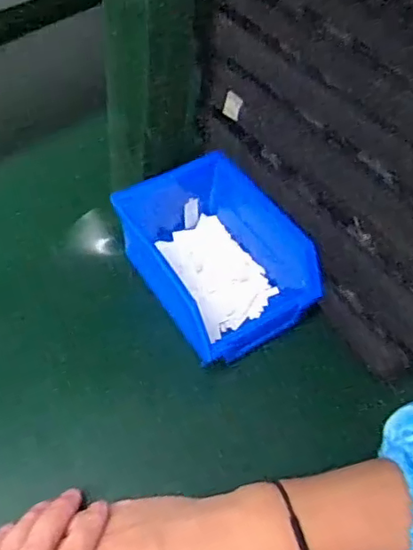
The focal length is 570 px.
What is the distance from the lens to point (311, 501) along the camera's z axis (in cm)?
38.1

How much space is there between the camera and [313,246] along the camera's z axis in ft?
1.37

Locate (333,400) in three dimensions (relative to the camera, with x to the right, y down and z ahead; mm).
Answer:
(95, 96, 444)

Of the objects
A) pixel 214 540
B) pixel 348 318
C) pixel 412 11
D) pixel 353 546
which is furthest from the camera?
pixel 348 318

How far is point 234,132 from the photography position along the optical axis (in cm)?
44.4

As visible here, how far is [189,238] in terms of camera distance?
19.61 inches

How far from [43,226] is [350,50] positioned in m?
0.30

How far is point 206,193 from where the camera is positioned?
0.49m

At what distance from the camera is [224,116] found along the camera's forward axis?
0.44 metres

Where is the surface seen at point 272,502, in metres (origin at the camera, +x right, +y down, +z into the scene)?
(0.037, 0.132, 0.335)

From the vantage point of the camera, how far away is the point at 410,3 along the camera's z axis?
288 mm

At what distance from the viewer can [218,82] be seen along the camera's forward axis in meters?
0.43

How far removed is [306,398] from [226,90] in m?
0.24

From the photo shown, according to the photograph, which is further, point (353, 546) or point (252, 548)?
point (353, 546)

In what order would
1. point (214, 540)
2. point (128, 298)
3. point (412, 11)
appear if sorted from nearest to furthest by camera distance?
point (412, 11)
point (214, 540)
point (128, 298)

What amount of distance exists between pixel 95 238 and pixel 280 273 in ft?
0.53

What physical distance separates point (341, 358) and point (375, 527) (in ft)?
0.39

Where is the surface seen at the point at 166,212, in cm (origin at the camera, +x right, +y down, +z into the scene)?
(-3.6, -5.4, 49.4)

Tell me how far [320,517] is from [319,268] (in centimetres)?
16.8

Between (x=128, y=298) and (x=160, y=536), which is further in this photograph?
(x=128, y=298)

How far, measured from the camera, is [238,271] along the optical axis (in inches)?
18.65

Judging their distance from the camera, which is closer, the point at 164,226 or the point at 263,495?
the point at 263,495

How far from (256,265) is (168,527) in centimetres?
22.0
